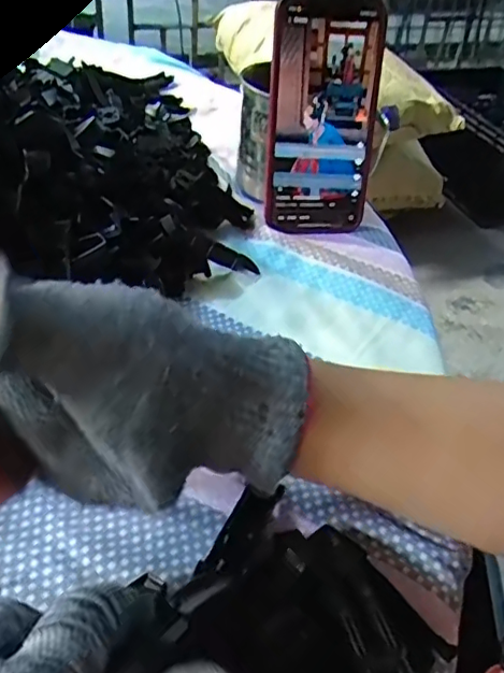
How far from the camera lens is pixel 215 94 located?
26.44 inches

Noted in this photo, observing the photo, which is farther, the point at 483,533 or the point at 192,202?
the point at 192,202

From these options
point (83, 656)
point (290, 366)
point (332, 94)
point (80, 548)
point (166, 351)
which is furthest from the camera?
point (332, 94)

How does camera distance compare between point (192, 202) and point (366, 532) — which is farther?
point (192, 202)

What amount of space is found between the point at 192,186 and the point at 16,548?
0.282 m

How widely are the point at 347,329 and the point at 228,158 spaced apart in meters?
0.232

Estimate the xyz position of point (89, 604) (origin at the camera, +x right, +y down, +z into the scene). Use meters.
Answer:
(-0.046, 0.075, 0.176)

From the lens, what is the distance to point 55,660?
0.514 ft

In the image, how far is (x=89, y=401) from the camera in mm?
199

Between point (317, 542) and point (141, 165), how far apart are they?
283mm

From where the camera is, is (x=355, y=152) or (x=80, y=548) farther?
(x=355, y=152)

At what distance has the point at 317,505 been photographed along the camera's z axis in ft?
0.945

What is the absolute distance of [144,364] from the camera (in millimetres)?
197

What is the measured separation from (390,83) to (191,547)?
1743 mm

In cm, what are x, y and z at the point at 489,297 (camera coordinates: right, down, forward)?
(75.0, -12.4, 194.3)

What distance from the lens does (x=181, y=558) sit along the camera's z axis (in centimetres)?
26.9

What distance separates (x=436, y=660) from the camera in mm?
245

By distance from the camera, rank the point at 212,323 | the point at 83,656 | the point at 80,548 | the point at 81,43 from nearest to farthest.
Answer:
1. the point at 83,656
2. the point at 80,548
3. the point at 212,323
4. the point at 81,43

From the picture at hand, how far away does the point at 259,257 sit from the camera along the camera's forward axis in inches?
17.16

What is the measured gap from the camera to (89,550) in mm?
267

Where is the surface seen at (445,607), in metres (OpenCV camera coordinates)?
(0.082, 0.115, 0.263)

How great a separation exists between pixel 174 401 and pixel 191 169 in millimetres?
306

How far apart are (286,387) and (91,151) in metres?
0.248
